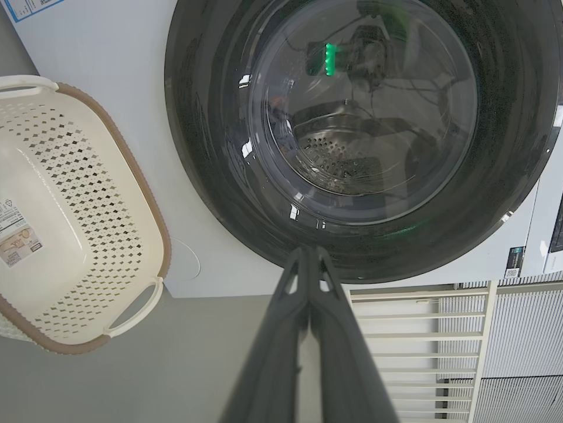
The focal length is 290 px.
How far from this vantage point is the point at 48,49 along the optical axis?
40.0 cm

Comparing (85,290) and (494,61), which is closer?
(494,61)

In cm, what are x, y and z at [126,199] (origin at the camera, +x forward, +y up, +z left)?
(45.4, 1.8, 23.2)

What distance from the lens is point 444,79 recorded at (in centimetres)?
31.5

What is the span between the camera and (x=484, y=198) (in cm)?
32.8

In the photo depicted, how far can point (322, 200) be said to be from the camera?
44.5 centimetres

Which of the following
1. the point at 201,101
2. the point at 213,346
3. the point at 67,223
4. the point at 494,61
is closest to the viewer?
the point at 494,61

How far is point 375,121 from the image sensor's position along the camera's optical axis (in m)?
0.372

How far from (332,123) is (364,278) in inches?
9.23

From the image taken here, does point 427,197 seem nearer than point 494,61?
No

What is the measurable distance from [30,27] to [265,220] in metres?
0.409

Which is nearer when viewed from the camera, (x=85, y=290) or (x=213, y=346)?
(x=85, y=290)

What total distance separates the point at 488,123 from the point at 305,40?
9.51 inches

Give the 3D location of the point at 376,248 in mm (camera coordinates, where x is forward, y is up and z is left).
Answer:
(406, -55, -140)

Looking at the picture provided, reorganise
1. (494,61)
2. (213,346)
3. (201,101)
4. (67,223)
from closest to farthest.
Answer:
(494,61) → (201,101) → (67,223) → (213,346)

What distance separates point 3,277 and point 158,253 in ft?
0.592

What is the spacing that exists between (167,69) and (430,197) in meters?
0.371

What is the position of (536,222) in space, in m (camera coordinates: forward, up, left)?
(0.339, -0.016, -0.344)

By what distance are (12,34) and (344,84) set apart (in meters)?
0.473

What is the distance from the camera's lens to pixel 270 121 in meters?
0.407

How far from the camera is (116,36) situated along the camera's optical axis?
0.368 m

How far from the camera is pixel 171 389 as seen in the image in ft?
2.041

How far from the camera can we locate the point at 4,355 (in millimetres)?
371
